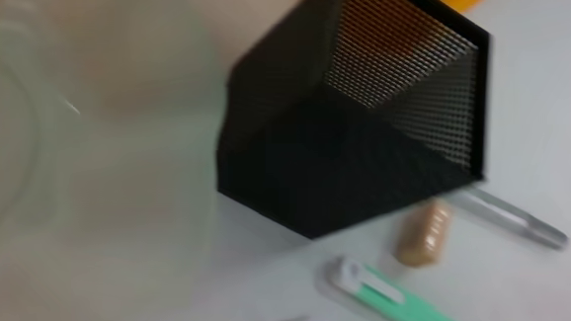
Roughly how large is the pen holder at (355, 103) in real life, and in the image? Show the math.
Real span ≈ 12.8 cm
Edges: (286, 228), (440, 2)
Span in pixels = √((440 − 286)² + (228 − 2)²) = 273 px
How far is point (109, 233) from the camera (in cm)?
23.3
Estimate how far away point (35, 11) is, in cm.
27.6
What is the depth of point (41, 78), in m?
0.27
